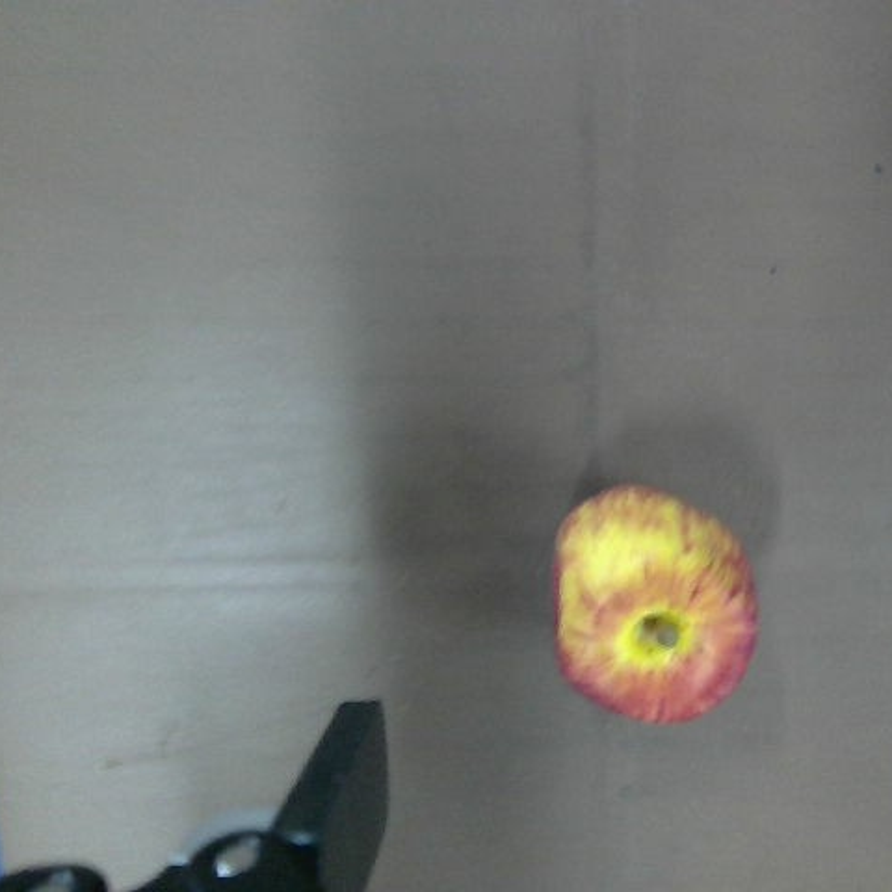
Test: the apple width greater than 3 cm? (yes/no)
yes
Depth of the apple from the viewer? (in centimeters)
20.7
